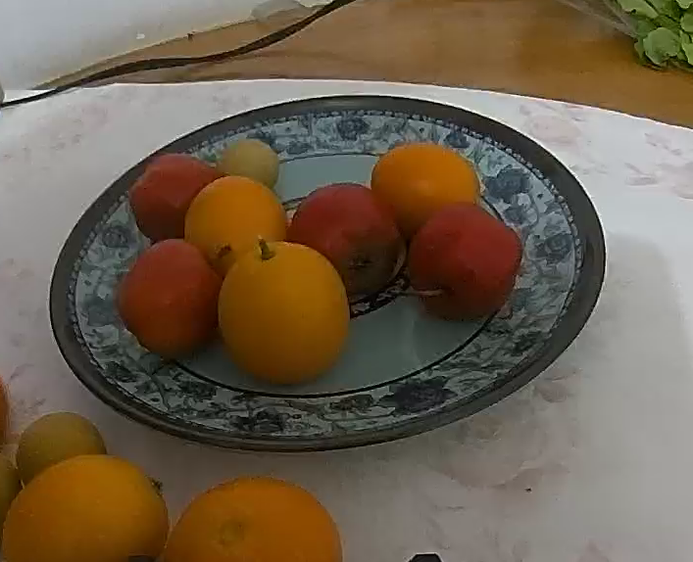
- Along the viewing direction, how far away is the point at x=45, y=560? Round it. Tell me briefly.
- The point at x=45, y=560 is at a depth of 10 centimetres.
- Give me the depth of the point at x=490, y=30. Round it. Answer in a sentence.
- The distance between the camera and the point at x=490, y=30 comes out to 39 centimetres.
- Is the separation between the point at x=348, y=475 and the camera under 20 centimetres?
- yes
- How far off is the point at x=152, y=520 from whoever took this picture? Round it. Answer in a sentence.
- From where the picture was taken, the point at x=152, y=520 is about 11 centimetres away.
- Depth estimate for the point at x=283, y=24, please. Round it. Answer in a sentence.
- The estimated depth of the point at x=283, y=24 from the camera is 43 centimetres.
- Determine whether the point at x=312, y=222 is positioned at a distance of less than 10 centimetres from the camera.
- no
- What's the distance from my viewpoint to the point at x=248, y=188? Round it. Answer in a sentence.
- The picture puts the point at x=248, y=188 at a depth of 18 centimetres.
